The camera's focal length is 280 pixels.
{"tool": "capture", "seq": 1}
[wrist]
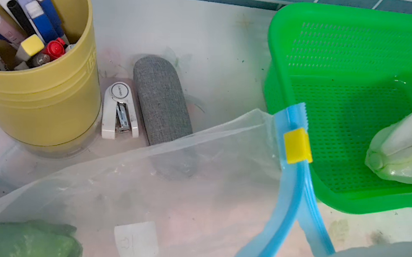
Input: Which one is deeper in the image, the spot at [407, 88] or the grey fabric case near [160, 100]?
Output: the spot at [407, 88]
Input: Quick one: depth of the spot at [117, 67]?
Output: The camera is 40.9 cm from the spot at [117, 67].
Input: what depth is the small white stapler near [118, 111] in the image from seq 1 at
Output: 35.2 cm.
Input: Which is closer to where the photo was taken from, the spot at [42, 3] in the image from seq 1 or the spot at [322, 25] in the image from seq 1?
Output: The spot at [42, 3] in the image from seq 1, by the look of it.
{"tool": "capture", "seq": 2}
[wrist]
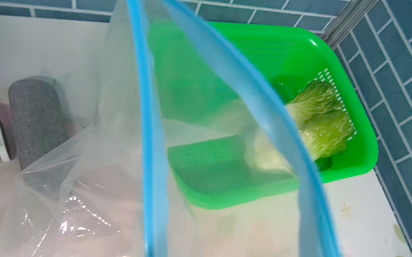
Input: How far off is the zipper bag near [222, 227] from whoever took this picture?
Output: That's 41.0 cm.
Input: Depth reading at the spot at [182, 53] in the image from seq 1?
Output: That's 45.0 cm.
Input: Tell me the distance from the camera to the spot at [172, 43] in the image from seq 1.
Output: 45.3 cm, roughly.
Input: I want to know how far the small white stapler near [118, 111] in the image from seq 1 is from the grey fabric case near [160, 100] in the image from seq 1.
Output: Roughly 5.3 cm.
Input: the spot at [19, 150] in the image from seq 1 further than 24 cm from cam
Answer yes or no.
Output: Yes.
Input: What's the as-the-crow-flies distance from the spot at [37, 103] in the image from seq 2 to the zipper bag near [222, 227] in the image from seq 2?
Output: Roughly 29.9 cm.
